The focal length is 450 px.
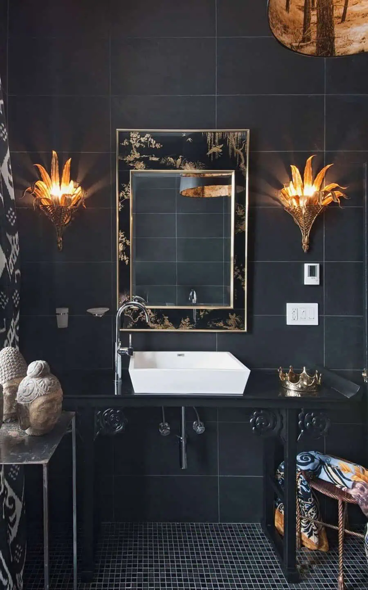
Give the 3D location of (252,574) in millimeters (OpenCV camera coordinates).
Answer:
(315, 1274, 2049)

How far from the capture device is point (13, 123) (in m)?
2.43

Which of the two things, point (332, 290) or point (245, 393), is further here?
point (332, 290)

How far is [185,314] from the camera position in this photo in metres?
2.47

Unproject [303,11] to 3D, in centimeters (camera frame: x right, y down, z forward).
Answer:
(27, -65, 103)

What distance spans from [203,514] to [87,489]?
0.80 metres

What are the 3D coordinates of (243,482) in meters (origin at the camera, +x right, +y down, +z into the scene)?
(0.33, 1.04, 2.50)

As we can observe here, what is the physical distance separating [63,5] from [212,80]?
0.90 metres

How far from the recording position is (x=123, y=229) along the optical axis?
8.01 feet

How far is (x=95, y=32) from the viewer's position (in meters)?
2.44

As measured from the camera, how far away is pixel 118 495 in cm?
246

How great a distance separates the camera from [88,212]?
2465 mm

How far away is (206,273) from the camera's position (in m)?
2.47

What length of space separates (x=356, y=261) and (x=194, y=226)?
0.92 metres

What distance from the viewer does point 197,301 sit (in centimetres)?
246

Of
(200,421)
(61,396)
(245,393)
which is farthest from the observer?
(200,421)

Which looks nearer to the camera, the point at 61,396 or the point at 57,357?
the point at 61,396

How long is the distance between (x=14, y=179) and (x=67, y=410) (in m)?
1.28

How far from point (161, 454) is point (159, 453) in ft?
0.03

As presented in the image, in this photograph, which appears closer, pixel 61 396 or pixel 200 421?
pixel 61 396

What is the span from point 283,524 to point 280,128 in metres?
2.02

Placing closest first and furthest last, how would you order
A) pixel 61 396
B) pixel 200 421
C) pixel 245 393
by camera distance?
1. pixel 61 396
2. pixel 245 393
3. pixel 200 421

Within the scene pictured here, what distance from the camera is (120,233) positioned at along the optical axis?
244 cm
